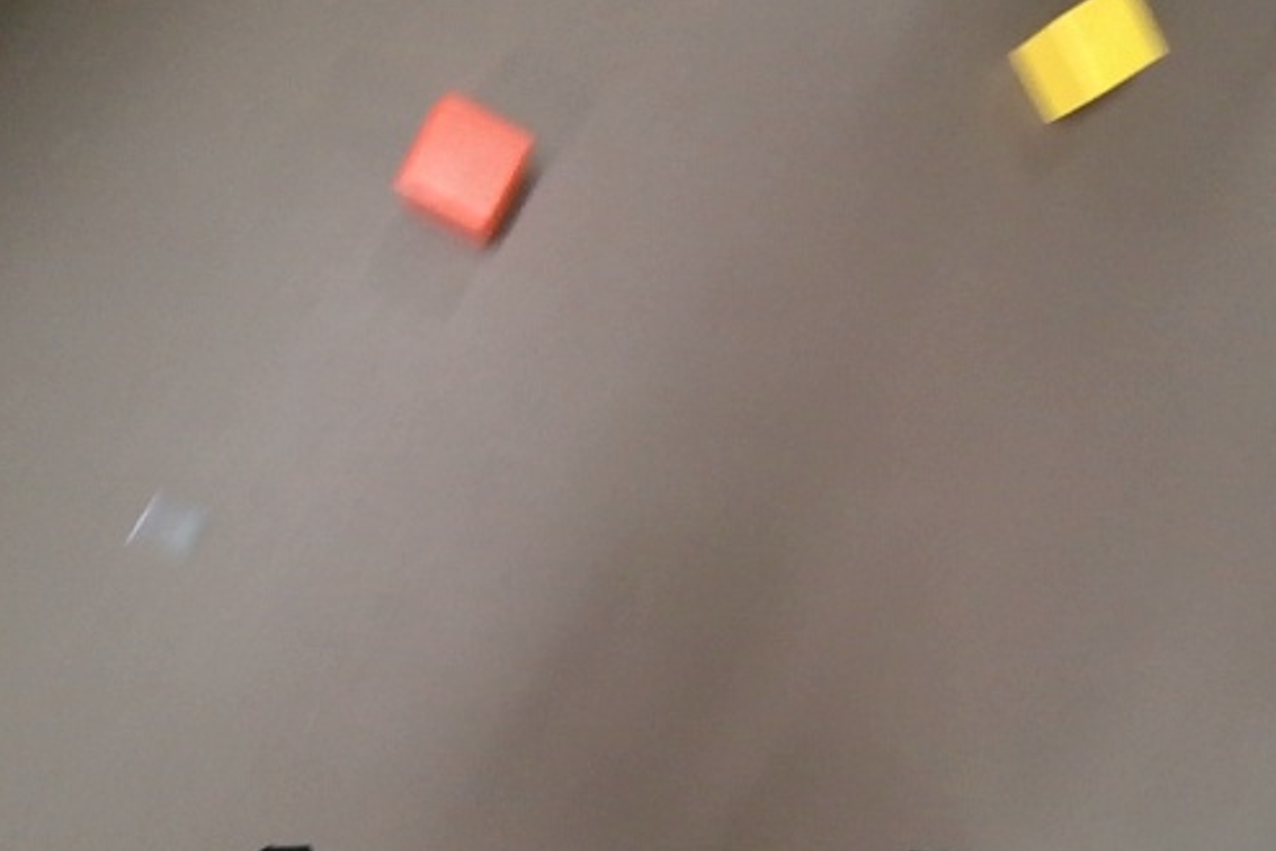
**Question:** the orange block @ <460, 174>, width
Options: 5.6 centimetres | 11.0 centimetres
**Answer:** 5.6 centimetres

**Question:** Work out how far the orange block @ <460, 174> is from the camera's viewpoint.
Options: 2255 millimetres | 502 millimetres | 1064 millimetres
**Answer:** 502 millimetres

